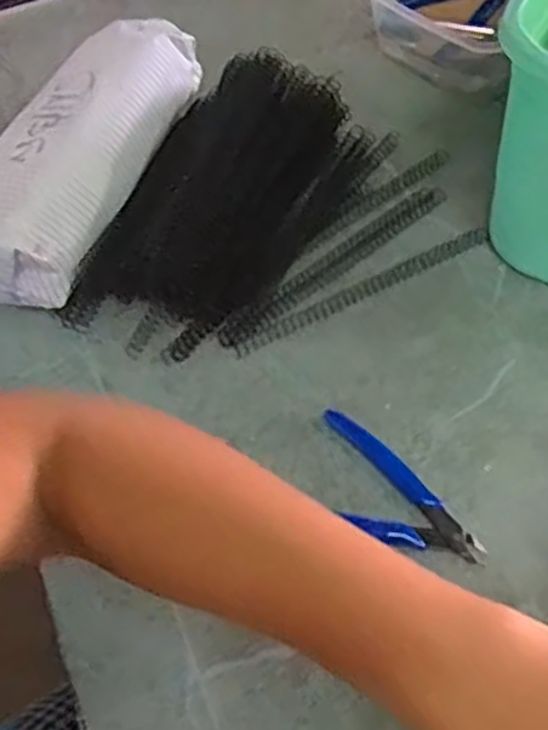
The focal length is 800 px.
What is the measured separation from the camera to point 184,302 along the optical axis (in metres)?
0.578

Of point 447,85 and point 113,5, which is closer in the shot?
point 447,85

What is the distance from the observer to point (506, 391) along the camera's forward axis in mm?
531

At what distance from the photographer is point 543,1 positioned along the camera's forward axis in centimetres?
49.7

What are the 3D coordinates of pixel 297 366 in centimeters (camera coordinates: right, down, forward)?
(1.6, 0.1, 55.4)

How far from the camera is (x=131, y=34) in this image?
669 millimetres

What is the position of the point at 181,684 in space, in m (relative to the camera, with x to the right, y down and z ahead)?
(-0.050, 0.173, 0.448)

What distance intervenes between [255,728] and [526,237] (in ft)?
1.179

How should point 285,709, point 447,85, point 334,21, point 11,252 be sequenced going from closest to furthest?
point 285,709, point 11,252, point 447,85, point 334,21

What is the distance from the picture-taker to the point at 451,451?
20.07 inches

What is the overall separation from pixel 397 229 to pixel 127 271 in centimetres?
20.9

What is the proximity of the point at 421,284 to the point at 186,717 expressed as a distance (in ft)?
1.071

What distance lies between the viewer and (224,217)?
567mm

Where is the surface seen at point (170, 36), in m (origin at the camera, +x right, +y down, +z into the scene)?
(-0.086, -0.273, 0.649)

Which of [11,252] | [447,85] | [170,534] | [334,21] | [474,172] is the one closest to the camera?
[170,534]

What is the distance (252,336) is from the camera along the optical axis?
1.864 feet

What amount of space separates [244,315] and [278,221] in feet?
0.258

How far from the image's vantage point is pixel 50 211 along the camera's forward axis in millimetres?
547

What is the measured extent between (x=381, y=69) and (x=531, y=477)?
1.371 ft

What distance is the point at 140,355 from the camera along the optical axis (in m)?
0.570

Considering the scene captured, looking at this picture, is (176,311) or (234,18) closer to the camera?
(176,311)

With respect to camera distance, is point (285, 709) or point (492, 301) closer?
point (285, 709)

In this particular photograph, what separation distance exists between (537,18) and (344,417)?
28.3 cm
